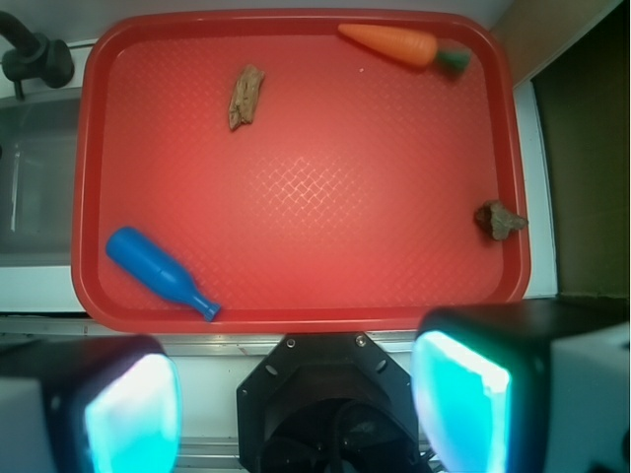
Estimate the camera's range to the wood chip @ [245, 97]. It's 294mm away.
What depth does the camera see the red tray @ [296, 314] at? 283mm or so.
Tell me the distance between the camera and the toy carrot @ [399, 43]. I'd estimate 301mm.
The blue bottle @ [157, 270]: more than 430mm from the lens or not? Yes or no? No
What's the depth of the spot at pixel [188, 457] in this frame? 275mm or so.
